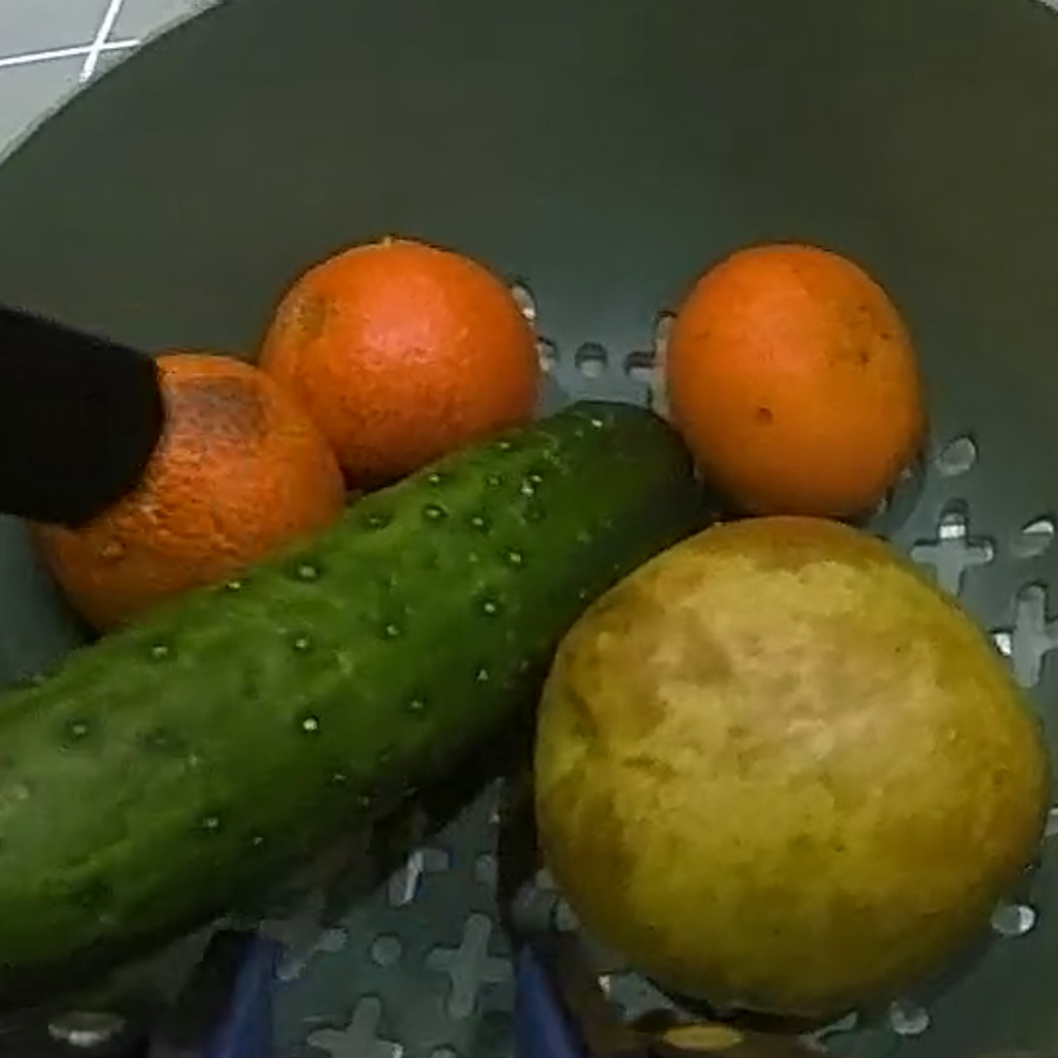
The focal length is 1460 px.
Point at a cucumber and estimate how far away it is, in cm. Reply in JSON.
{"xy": [113, 801], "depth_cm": 14.9}
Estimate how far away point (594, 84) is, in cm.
22.4
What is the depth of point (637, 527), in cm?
20.9
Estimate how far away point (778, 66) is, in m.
0.211
